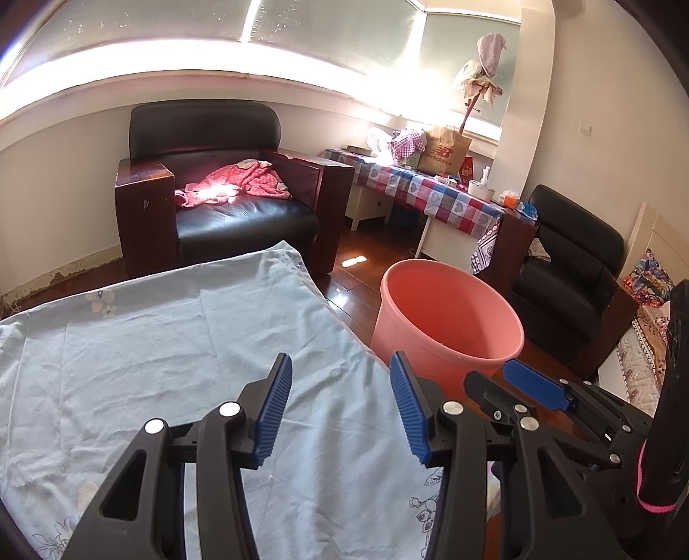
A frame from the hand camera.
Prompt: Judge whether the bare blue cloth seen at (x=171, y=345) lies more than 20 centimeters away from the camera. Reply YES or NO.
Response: YES

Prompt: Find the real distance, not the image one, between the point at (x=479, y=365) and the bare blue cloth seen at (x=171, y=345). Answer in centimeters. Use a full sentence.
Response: The point at (x=479, y=365) and the bare blue cloth seen at (x=171, y=345) sit about 33.5 centimeters from each other.

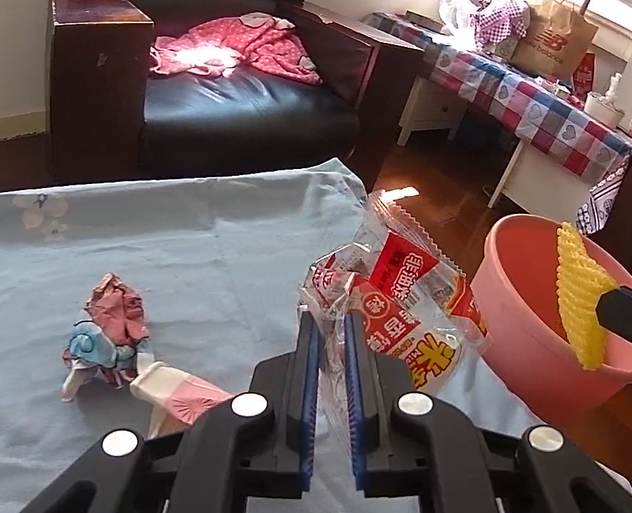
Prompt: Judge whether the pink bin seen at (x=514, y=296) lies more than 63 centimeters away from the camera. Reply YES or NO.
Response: NO

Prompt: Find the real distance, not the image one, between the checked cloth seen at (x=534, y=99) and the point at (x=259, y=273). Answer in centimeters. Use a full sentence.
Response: The checked cloth seen at (x=534, y=99) and the point at (x=259, y=273) sit about 138.2 centimeters from each other.

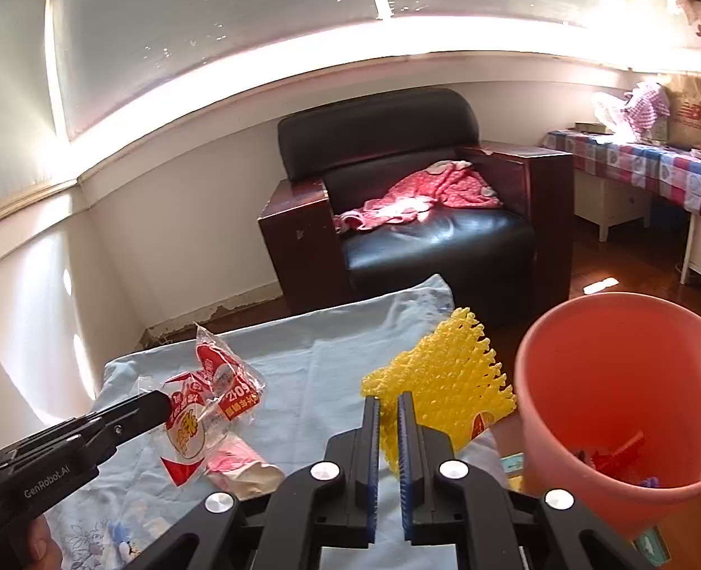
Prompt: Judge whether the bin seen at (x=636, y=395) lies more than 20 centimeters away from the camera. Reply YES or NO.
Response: YES

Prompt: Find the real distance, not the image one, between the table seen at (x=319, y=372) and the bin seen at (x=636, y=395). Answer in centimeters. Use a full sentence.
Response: The table seen at (x=319, y=372) and the bin seen at (x=636, y=395) sit about 35.5 centimeters from each other.

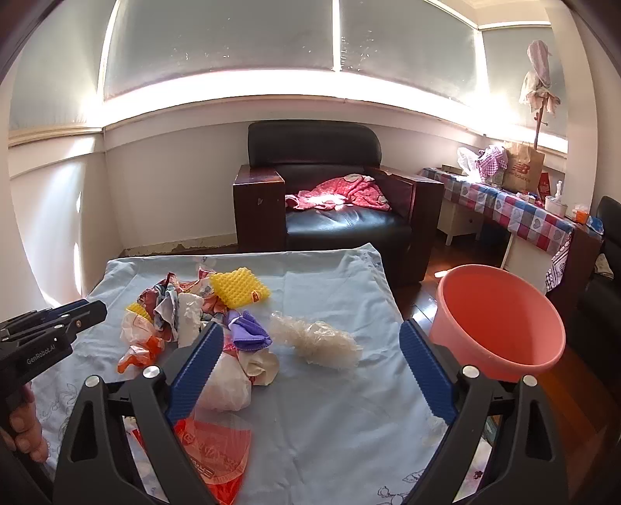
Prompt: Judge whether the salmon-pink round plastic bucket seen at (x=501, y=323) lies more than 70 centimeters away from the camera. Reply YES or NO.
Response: NO

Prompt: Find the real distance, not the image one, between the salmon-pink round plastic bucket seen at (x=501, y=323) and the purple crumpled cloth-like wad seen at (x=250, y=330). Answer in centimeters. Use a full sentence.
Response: The salmon-pink round plastic bucket seen at (x=501, y=323) and the purple crumpled cloth-like wad seen at (x=250, y=330) sit about 40.8 centimeters from each other.

